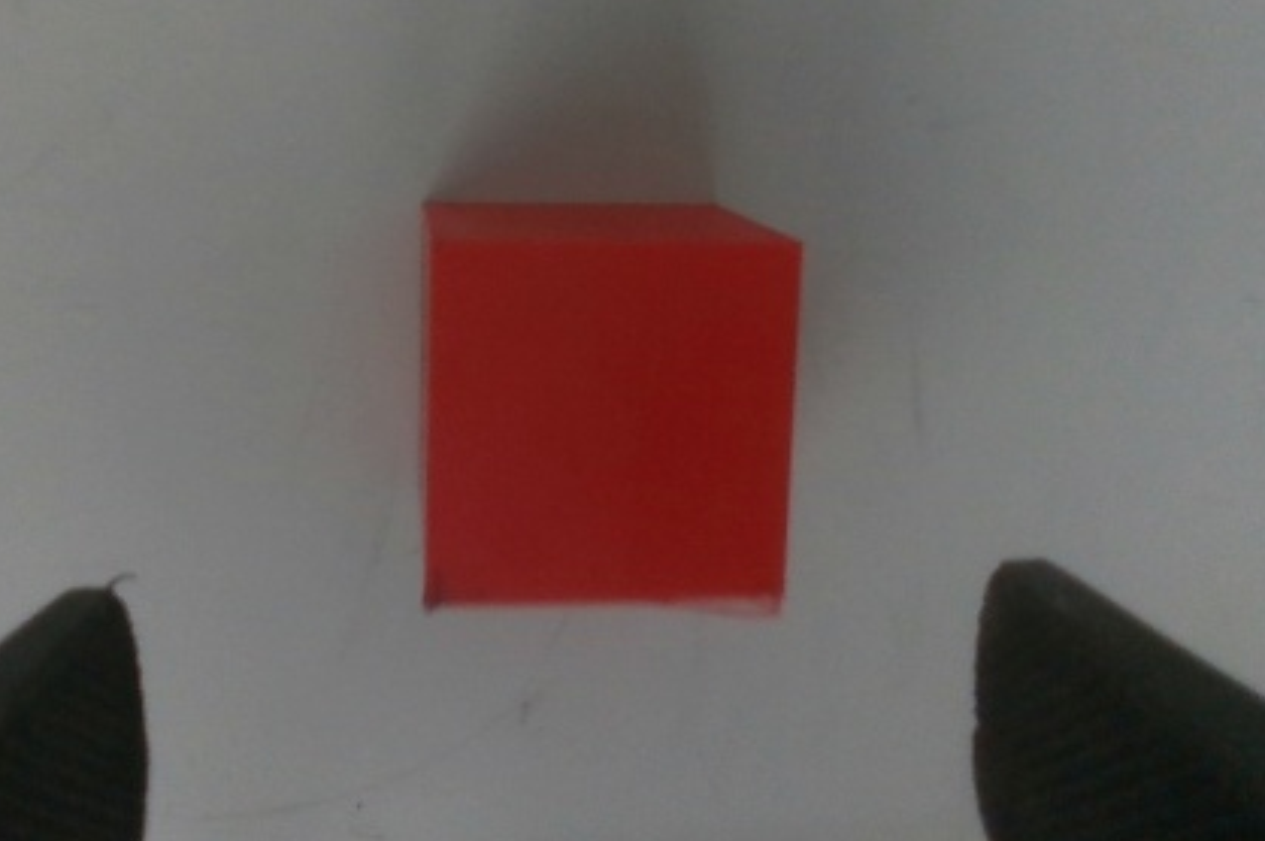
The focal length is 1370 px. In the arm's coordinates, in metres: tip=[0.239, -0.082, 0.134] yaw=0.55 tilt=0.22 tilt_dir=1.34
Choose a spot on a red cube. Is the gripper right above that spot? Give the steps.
Red cube: at (606, 400)
Going straight down, the gripper lands at: (481, 489)
Error right in the image ≈ 0.016 m
Error up in the image ≈ 0.010 m
Image right, in the arm's axes = (cos(yaw), sin(yaw)) = (cos(0.55), sin(0.55)) = (0.853, 0.523)
Image up, in the arm's axes = (-sin(yaw), cos(yaw)) = (-0.523, 0.853)
Move = error right × image right + error up × image up = 0.016 × (0.853, 0.523) + 0.010 × (-0.523, 0.853) = (0.008, 0.017) m
Target = tip + move = (0.239, -0.082) + (0.008, 0.017) = (0.247, -0.065) m
Length of the move = √(0.008² + 0.017²) = 0.019 m
Lined up (within 0.02 m)? 0.019 < 0.02, so yes
